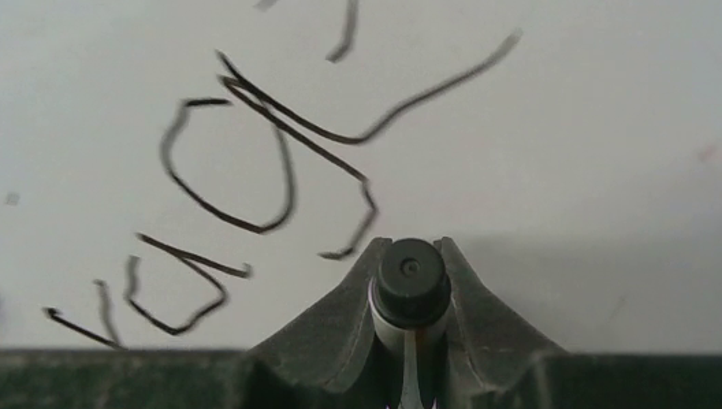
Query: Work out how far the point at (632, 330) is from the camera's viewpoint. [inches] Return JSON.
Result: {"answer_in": 6.7}
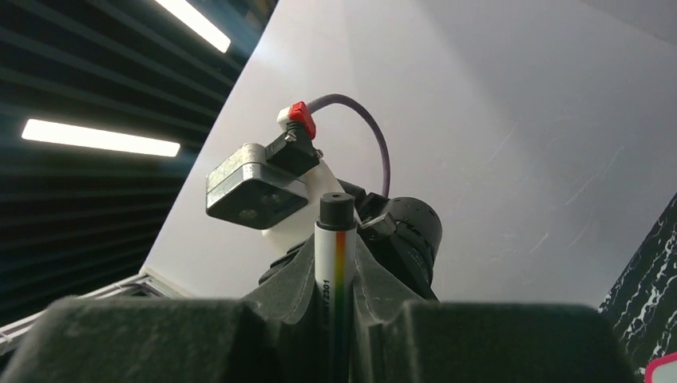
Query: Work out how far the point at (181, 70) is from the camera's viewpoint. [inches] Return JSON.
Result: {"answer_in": 95.8}
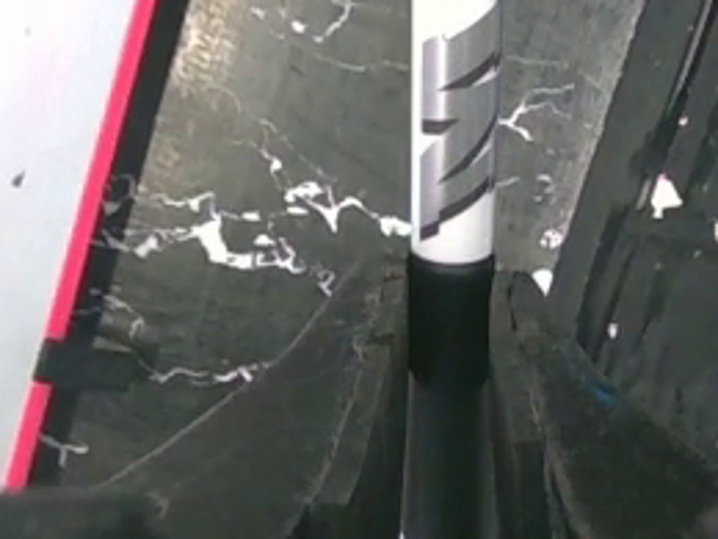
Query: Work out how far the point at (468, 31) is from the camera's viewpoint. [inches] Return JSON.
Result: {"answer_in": 5.1}
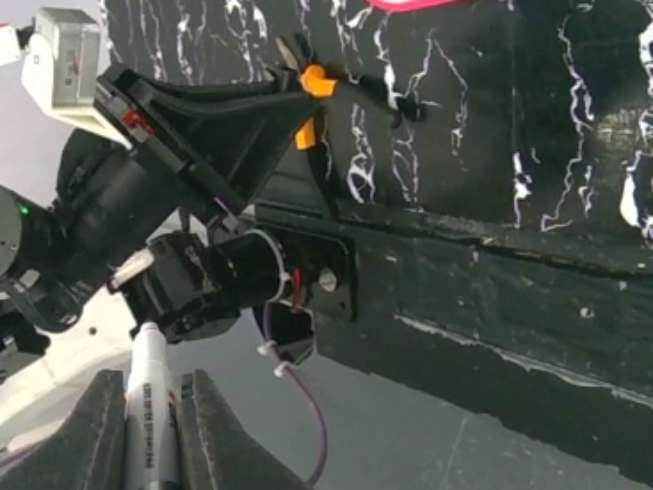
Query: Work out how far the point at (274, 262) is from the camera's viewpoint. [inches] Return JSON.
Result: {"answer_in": 25.8}
